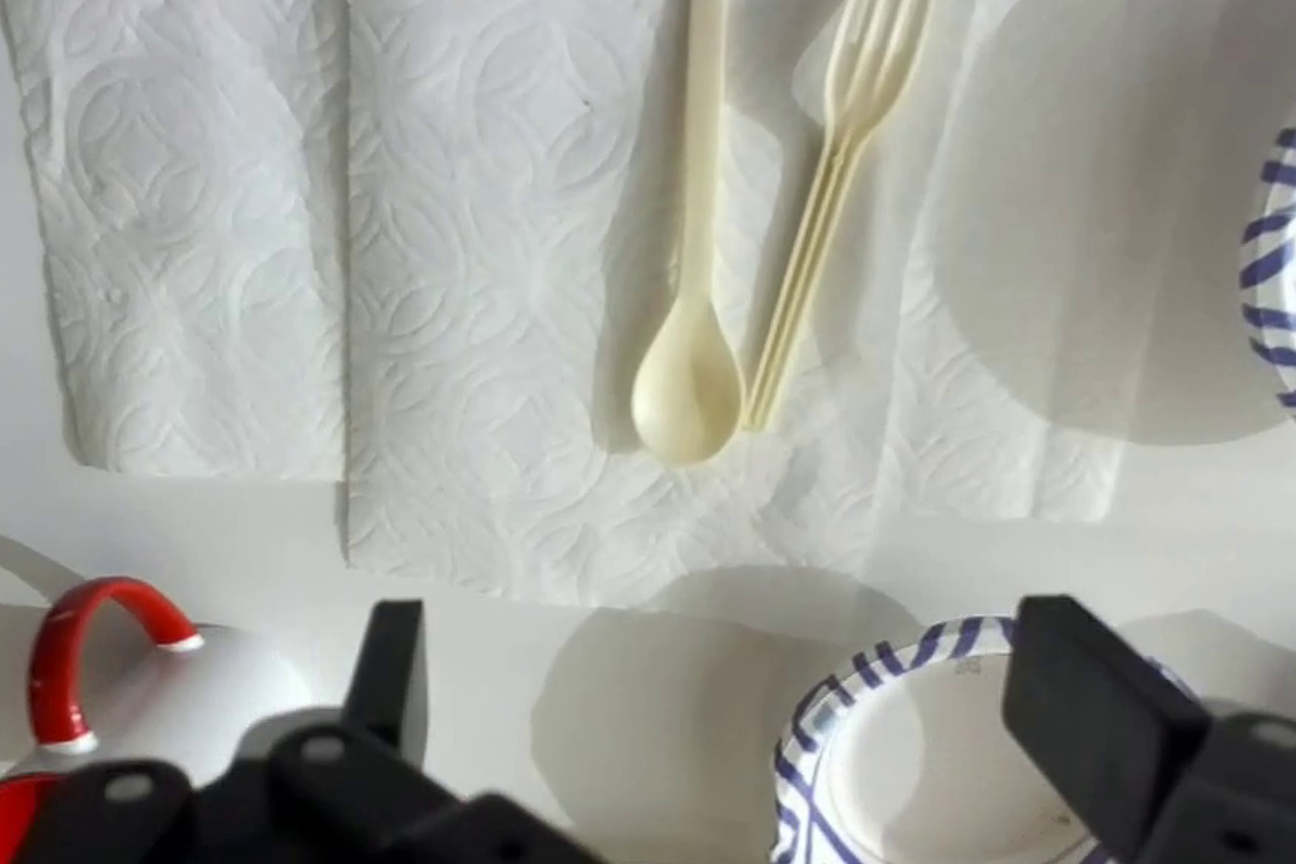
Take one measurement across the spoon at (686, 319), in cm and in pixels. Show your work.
Physical span ≈ 12.3 cm
Edges: (686, 70), (686, 463)
Span in pixels = 463 − 70 = 393 px
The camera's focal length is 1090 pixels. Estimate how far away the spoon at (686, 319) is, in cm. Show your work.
Depth = focal length × physical span ÷ span in pixels = 1090 × 12.3 ÷ 393 = 34.1 cm
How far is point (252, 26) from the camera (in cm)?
34.4
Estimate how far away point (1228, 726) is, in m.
0.120
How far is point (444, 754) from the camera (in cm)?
43.4
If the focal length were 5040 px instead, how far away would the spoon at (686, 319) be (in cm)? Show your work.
Depth = focal length × physical span ÷ span in pixels = 5040 × 12.3 ÷ 393 = 157.7 cm
